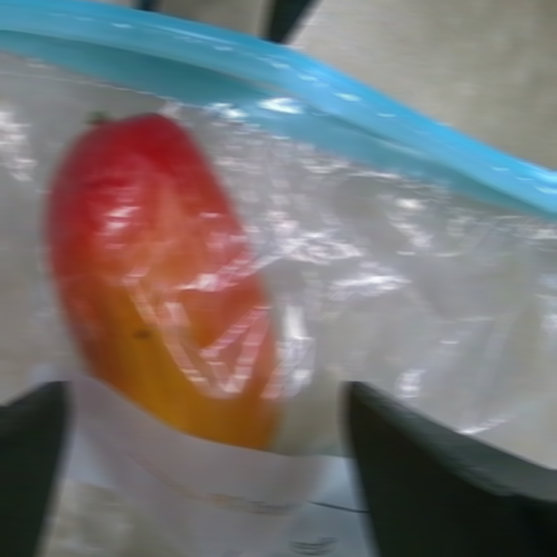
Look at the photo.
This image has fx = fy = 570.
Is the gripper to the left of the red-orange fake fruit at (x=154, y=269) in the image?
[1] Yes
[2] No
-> [2]
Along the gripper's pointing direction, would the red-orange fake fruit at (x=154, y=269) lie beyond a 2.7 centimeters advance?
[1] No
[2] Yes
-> [1]
